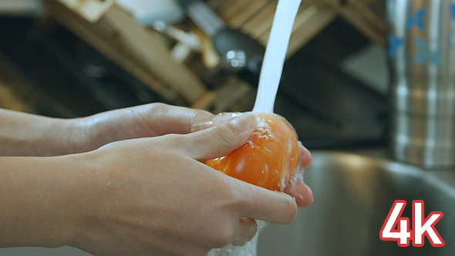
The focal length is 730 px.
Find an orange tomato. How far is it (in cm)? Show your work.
Position in the image: (264, 155)
Edge pixels: (229, 175), (296, 134)
Size in the image = √((296 − 229)² + (175 − 134)²) = 79 px
Actual size ≈ 5.4 cm
Distance from the camera = focal length × actual size / size in the image = 730 × 5.4 / 79 = 49.9 cm
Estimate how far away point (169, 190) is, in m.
0.438
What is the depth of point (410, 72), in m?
0.660
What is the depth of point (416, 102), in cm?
67.0
